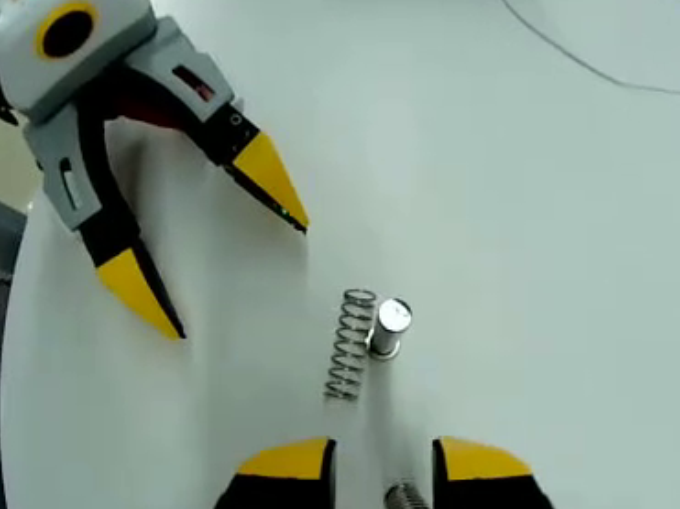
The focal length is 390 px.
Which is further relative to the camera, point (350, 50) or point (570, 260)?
point (350, 50)

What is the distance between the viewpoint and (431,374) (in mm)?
174

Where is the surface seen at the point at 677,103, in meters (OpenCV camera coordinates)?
(0.338, -0.160, 0.260)

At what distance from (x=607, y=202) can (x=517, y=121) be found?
0.084 meters

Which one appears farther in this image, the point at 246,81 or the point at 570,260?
the point at 246,81

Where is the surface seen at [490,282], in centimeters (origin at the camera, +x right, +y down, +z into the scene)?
(7.8, 1.5, 19.1)

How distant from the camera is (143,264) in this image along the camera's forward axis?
163 millimetres

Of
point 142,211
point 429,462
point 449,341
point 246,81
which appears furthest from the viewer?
point 246,81

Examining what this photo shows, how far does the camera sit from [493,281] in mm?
192

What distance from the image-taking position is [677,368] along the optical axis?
0.165 metres

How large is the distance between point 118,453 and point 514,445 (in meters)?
0.201

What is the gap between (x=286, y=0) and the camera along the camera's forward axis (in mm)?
299

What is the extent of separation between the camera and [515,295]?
188 millimetres

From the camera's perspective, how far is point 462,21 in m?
0.286

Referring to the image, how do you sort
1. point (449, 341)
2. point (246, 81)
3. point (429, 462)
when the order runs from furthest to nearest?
1. point (246, 81)
2. point (449, 341)
3. point (429, 462)

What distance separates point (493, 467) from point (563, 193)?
19.7 cm

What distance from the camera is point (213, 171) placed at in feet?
0.726

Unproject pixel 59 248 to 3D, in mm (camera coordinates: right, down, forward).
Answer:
(-184, -5, 204)

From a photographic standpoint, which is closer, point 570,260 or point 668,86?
point 570,260

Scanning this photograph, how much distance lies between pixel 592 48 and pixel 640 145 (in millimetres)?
128

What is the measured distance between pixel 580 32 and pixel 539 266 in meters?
0.290

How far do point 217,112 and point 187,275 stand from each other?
0.086 metres

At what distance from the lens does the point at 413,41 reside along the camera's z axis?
27.0 cm
